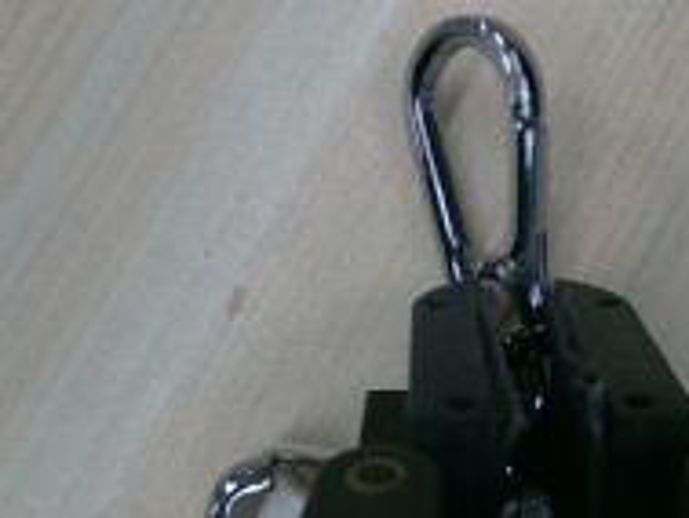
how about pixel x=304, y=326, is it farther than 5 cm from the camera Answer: yes
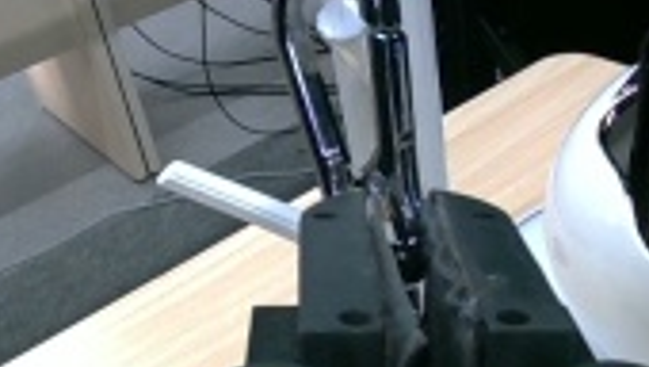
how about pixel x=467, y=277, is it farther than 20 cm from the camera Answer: no
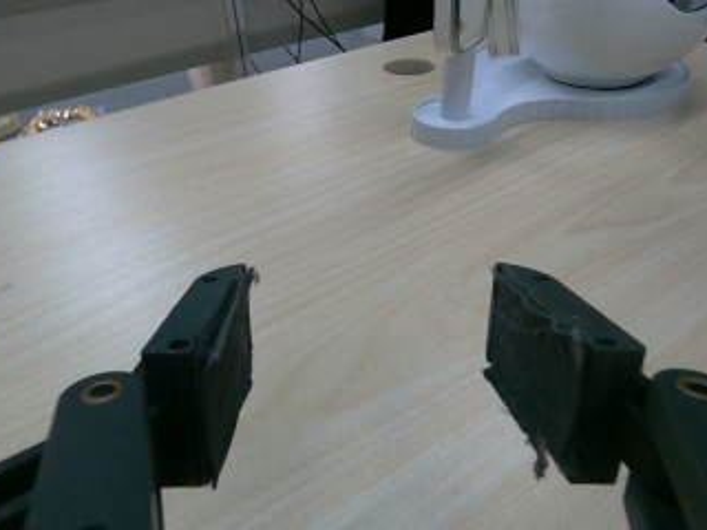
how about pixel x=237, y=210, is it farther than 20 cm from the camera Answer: yes
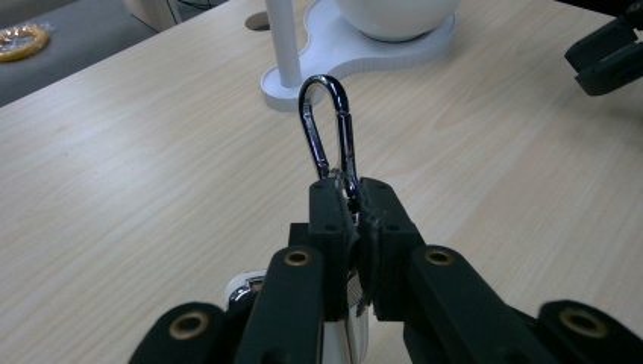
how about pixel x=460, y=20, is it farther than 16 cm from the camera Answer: yes
